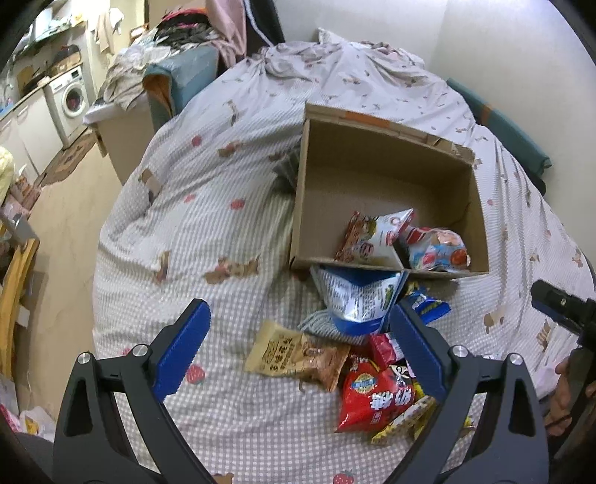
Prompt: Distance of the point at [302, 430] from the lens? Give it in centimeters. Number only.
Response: 17.8

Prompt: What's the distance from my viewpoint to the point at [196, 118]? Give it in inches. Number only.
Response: 15.4

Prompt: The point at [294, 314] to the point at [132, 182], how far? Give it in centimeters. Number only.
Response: 34.6

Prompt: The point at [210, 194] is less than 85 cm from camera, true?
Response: Yes.

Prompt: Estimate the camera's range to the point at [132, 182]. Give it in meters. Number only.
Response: 0.316

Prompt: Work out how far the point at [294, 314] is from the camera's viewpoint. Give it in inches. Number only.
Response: 10.3

